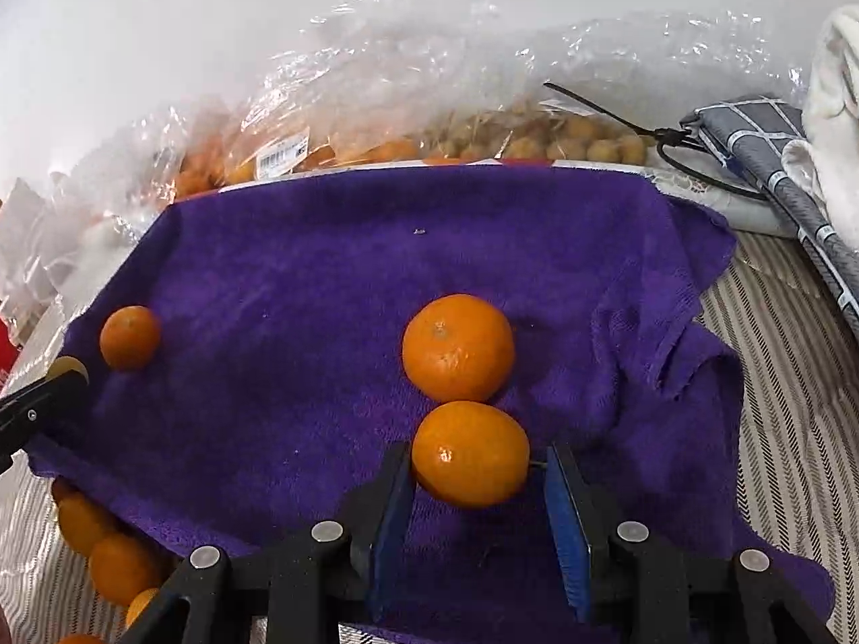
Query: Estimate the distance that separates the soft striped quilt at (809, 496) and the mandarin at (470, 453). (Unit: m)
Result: 0.134 metres or so.
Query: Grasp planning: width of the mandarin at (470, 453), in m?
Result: I'd put it at 0.032 metres.
